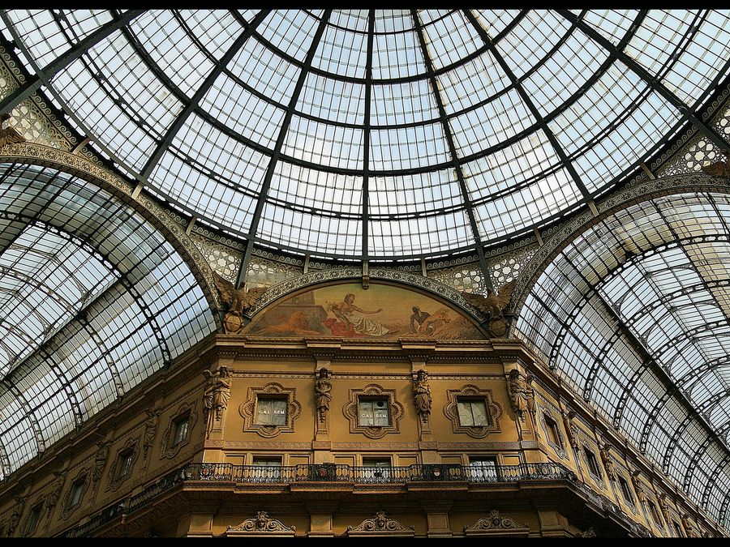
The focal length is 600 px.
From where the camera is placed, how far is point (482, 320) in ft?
113

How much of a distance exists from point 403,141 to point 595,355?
20.6 meters

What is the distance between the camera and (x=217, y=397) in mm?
29644

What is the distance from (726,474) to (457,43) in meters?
52.4

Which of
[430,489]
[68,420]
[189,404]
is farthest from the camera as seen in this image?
[68,420]

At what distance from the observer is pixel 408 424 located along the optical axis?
97.0 feet

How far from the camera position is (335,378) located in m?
31.1

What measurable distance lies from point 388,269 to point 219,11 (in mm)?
17255

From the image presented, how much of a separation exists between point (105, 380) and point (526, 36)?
34560mm

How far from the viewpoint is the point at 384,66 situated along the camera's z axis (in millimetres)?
35890

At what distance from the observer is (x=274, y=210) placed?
37108 mm

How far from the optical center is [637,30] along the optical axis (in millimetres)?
30310

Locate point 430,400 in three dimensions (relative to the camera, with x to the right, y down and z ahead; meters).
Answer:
(3.30, 6.42, 30.15)

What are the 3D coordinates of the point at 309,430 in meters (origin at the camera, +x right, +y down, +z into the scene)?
(-2.68, 7.62, 29.12)

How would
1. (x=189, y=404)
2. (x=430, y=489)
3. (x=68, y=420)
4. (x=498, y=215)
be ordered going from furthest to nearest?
(x=68, y=420) → (x=498, y=215) → (x=189, y=404) → (x=430, y=489)

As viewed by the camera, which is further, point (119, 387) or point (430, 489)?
point (119, 387)

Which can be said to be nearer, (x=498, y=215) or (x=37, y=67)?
(x=37, y=67)

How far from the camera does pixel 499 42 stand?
1328 inches

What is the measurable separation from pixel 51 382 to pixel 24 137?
76.4ft

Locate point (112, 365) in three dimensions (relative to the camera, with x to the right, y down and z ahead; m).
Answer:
(-16.90, 6.14, 40.56)

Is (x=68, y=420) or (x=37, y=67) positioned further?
(x=68, y=420)

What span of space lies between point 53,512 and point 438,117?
33.0m

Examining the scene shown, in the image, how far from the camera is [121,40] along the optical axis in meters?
30.4
